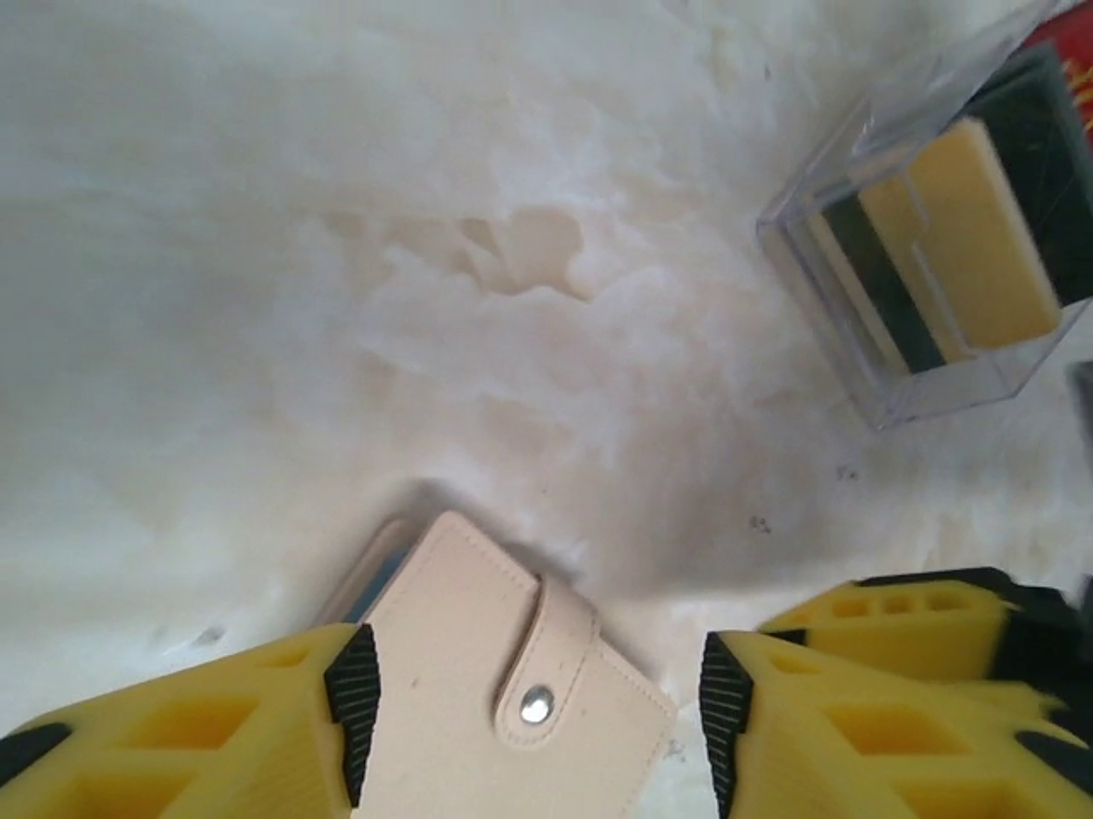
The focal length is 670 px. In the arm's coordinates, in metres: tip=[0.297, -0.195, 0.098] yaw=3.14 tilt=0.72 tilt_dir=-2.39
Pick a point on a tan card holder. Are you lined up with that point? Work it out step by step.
Tan card holder: pixel (514, 715)
Where the gripper would land if lowered vertically: (351, 554)
Offset right in the picture ≈ 0.037 m
Offset up in the picture ≈ -0.042 m
Picture right, in the arm's axes = (cos(yaw), sin(yaw)) = (cos(3.14), sin(3.14)) = (-1.000, 0.002)
Picture up, in the arm's axes = (-sin(yaw), cos(yaw)) = (-0.002, -1.000)
Move = offset right × picture right + offset up × picture up = 0.037 × (-1.000, 0.002) + (-0.042) × (-0.002, -1.000) = (-0.037, 0.042) m
New position = tip + move = (0.297, -0.195) + (-0.037, 0.042) = (0.260, -0.153) m
Length of the move = √((-0.037)² + 0.042²) = 0.056 m
Lined up (within 0.02 m)? 0.056 ≥ 0.02, so no
